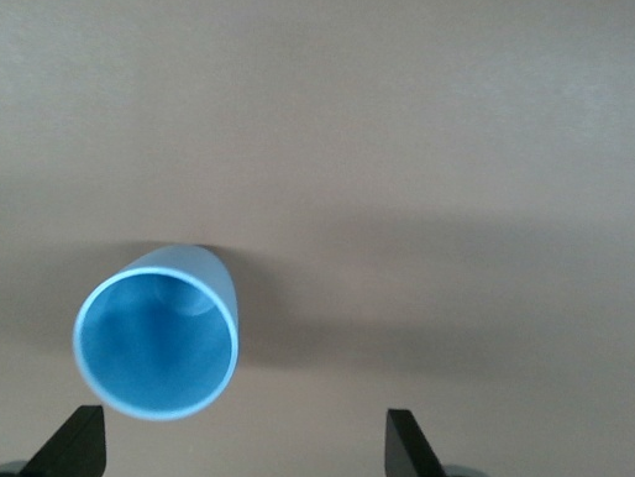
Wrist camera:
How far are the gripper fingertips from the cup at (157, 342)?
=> The cup at (157, 342) sits 145 mm from the gripper's fingertips.
